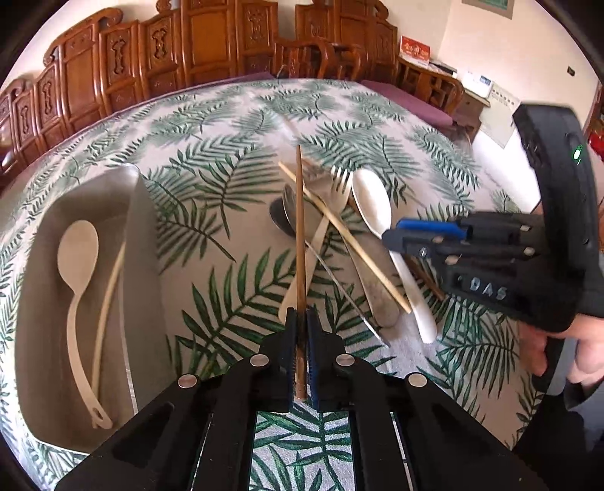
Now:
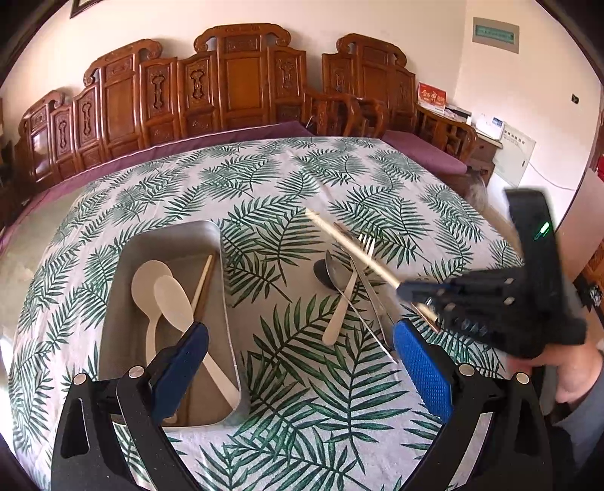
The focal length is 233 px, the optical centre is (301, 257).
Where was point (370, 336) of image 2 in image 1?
[349, 307]
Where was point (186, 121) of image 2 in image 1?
[148, 82]
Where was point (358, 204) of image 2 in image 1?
[330, 138]
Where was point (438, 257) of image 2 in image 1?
[433, 201]
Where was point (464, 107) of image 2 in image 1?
[450, 63]
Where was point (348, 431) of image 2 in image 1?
[322, 449]
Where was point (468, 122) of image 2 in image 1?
[454, 77]
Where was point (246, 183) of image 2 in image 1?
[196, 126]
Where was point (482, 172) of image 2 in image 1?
[467, 128]
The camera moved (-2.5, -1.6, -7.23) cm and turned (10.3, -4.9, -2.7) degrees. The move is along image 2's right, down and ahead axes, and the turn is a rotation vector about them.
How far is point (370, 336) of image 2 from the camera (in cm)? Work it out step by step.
Match in image 1: (349, 307)
Lens distortion: too large to triangulate
Depth: about 21.4 cm
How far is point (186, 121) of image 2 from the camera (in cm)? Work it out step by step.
Match in image 1: (148, 82)
Lens distortion: too large to triangulate
Depth: about 94.2 cm
